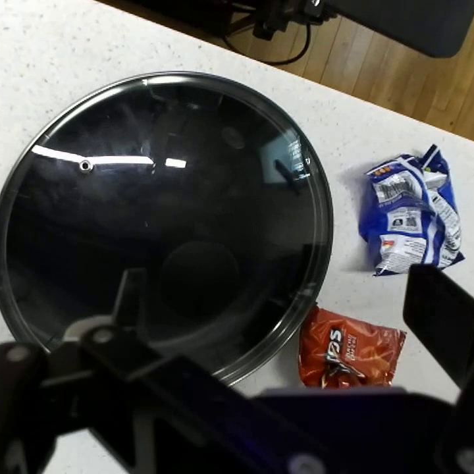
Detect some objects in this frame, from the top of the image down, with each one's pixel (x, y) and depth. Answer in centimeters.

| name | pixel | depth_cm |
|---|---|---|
| blue snack bag | [409, 216] | 48.0 |
| small red snack bag | [336, 350] | 49.7 |

